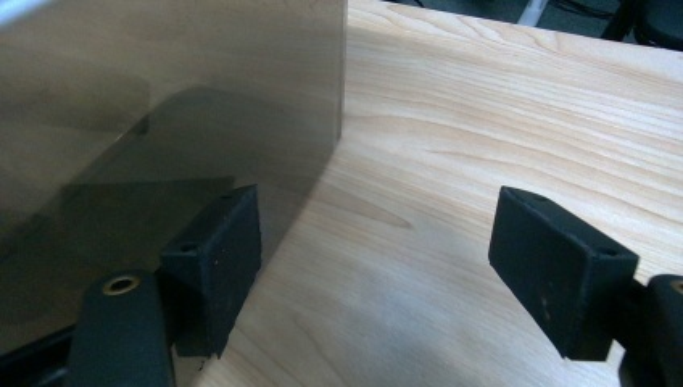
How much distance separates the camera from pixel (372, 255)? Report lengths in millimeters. Approx. 148 mm.
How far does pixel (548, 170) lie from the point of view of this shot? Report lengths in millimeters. Approx. 168 mm.
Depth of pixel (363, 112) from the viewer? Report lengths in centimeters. Approx. 20.4 cm.
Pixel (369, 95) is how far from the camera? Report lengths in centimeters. Approx. 21.2 cm.
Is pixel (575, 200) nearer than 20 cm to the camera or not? Yes.
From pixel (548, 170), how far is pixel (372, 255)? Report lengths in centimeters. Approx. 9.7 cm.
